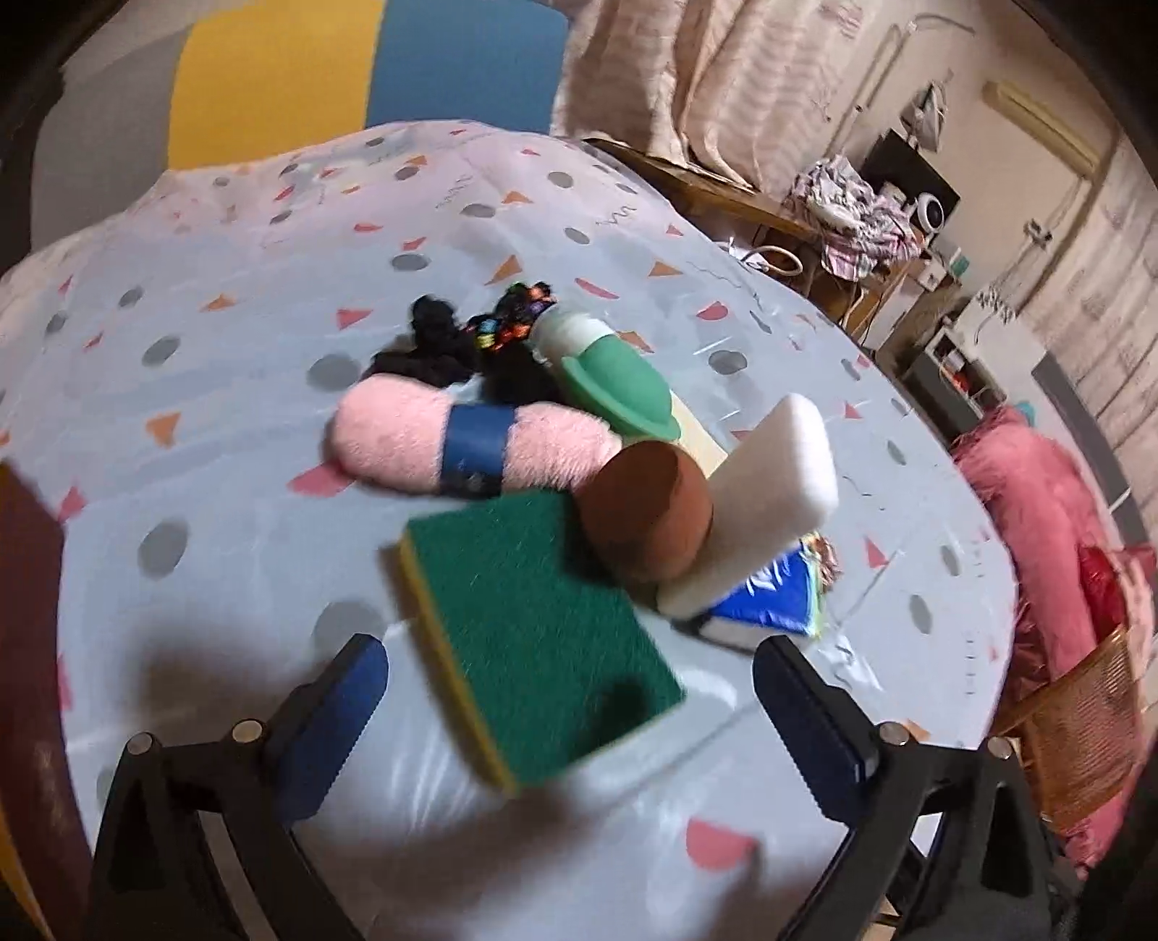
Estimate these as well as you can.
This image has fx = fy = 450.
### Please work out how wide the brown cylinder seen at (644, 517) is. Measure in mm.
48

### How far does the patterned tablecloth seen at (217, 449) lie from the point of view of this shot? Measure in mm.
165

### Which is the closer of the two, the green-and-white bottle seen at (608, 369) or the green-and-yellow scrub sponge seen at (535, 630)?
green-and-yellow scrub sponge

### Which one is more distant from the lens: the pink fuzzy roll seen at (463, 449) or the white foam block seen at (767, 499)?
pink fuzzy roll

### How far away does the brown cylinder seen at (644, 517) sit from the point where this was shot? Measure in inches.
5.4

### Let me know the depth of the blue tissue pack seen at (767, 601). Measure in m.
0.174

